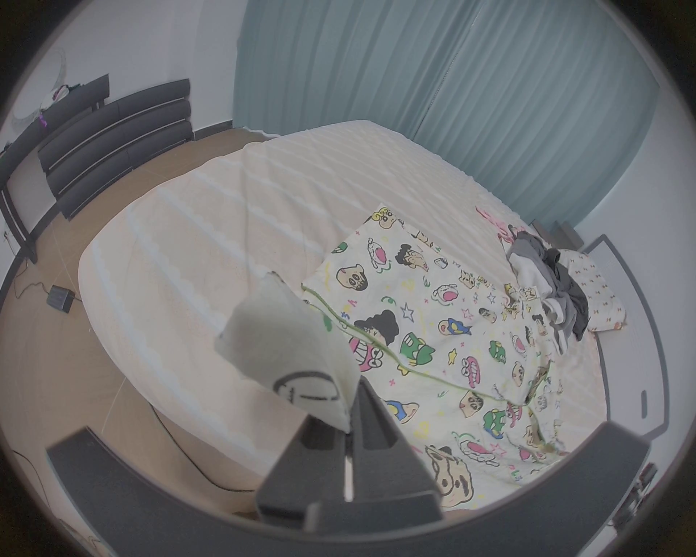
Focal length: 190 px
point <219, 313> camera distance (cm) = 17.2
